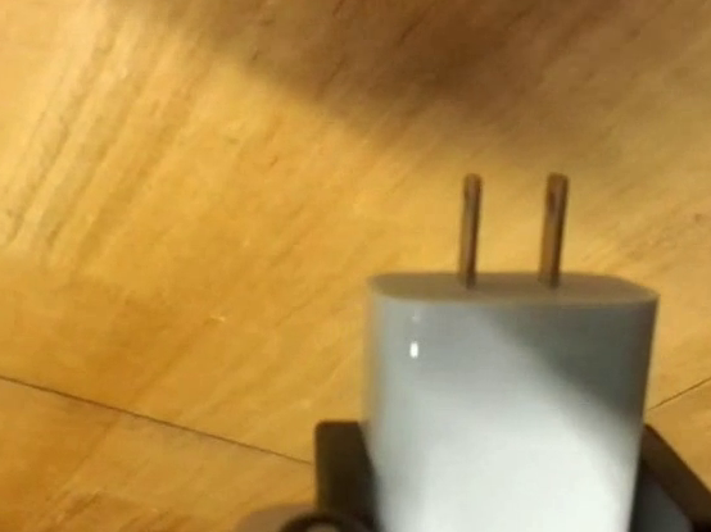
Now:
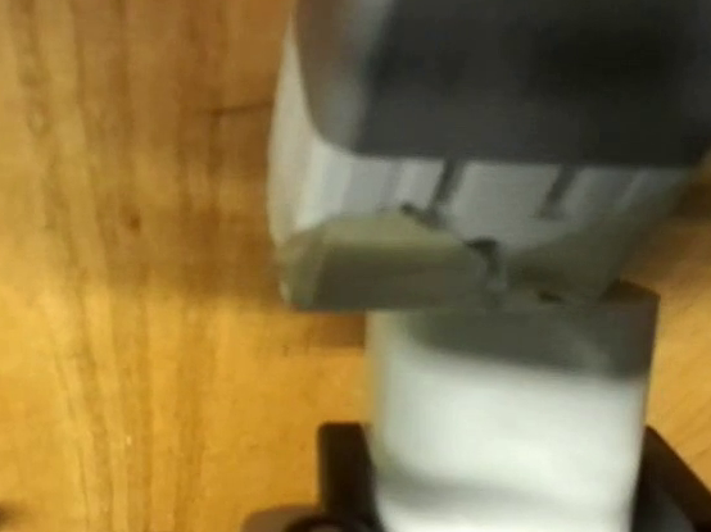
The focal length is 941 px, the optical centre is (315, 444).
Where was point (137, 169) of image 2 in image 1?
out of view
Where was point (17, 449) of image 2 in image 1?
[6, 35]
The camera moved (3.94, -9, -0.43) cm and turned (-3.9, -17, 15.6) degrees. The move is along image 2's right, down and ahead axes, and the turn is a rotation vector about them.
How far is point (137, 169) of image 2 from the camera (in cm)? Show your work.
Same point in image 1: out of view, so can't triangulate
Depth ≈ 13.4 cm
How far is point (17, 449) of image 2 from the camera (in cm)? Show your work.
Same point in image 1: (6, 35)
Lens distortion: small
Corrected for the turn = (6, 35) rotated by (3.9, 17, -15.6) degrees = (186, 46)
Parallax in y = 46 − 449 = -403 px
Pixels from centre = 46 − 444 = -398 px
Depth = (focal length × move down − pixels from centre × move ahead) ÷ parallax = (941 × (-9) − (-398) × (-0.43)) ÷ (-403) = (-8469 − 171.14) ÷ (-403) = -8640.14 ÷ (-403) = 21.4 cm
